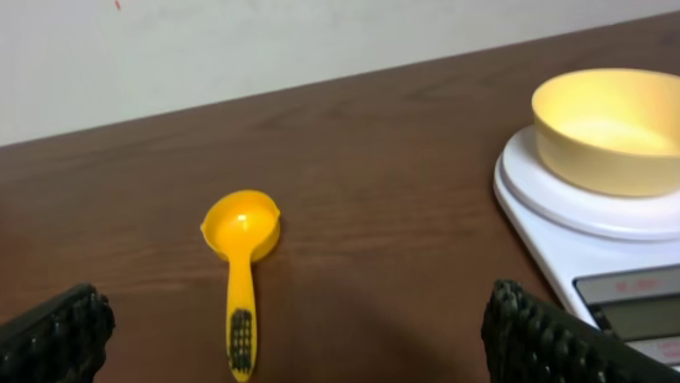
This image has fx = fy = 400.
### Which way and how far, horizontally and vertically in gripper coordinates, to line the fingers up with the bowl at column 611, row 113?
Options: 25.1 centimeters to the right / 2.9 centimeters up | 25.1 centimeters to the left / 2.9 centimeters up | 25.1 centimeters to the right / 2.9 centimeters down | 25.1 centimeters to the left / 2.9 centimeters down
25.1 centimeters to the right / 2.9 centimeters down

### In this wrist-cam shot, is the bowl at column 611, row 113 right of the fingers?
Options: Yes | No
Yes

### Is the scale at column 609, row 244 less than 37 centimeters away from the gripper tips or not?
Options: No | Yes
Yes

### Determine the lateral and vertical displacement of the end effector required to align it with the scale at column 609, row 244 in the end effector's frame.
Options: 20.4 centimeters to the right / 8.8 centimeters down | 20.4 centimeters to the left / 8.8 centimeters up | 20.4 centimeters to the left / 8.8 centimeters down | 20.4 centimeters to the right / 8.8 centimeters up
20.4 centimeters to the right / 8.8 centimeters down

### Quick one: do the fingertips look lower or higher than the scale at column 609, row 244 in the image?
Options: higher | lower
lower

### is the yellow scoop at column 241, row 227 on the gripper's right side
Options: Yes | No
No

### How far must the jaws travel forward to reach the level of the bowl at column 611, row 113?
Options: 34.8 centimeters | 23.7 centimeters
23.7 centimeters

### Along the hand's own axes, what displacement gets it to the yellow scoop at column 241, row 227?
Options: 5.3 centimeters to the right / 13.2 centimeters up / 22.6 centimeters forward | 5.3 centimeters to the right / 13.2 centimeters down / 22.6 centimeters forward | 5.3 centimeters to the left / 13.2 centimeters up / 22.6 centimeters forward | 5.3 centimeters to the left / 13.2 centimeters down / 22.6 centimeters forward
5.3 centimeters to the left / 13.2 centimeters down / 22.6 centimeters forward

